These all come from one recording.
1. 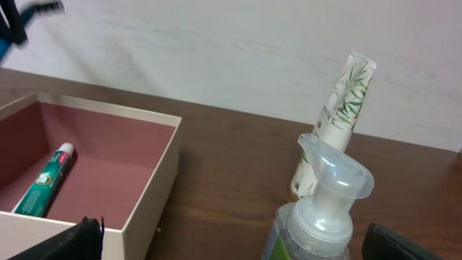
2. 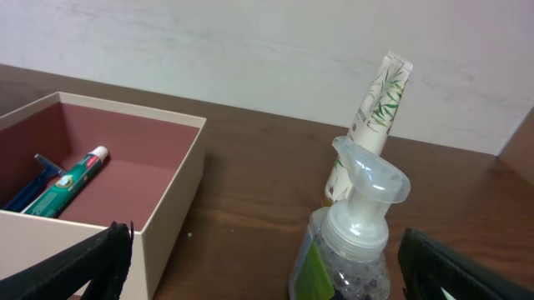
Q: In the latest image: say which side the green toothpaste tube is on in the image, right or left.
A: left
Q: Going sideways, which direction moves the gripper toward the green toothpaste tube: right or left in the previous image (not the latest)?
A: left
